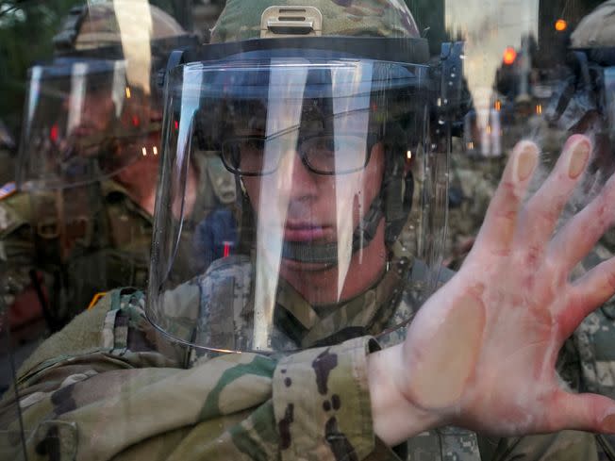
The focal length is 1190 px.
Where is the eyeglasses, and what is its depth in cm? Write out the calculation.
Position in the image: (307, 150)
Opposite edges: (222, 156), (371, 150)
Size in pixels = √((371 − 222)² + (156 − 150)²) = 149 px
True size ≈ 13.0 cm
Depth = focal length × true size ÷ size in pixels = 1190 × 13.0 ÷ 149 = 103.8 cm
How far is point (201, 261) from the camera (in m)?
1.104
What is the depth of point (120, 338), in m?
1.124
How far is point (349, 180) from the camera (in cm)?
103.5
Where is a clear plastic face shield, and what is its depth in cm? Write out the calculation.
Position in the image: (300, 201)
Opposite edges: (215, 348), (379, 62)
Size in pixels = √((379 − 215)² + (348 − 62)²) = 330 px
True size ≈ 29.0 cm
Depth = focal length × true size ÷ size in pixels = 1190 × 29.0 ÷ 330 = 104.6 cm
